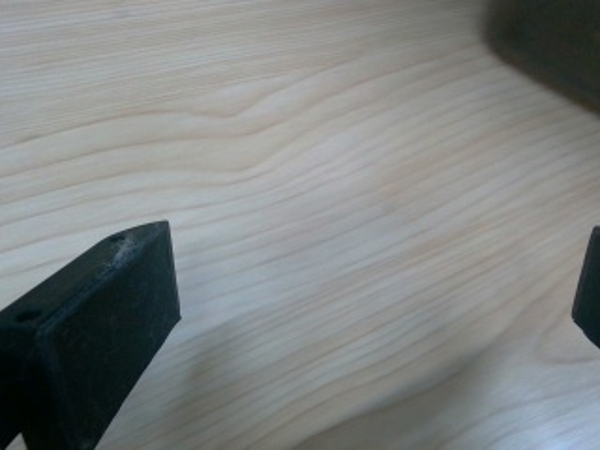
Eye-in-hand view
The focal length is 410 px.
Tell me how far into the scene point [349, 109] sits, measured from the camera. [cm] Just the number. 15.6
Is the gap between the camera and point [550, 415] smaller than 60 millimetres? Nope.
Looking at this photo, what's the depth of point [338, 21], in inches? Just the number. 7.2
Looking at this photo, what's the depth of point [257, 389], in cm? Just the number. 10.7
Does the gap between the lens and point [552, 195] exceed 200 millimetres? Nope.
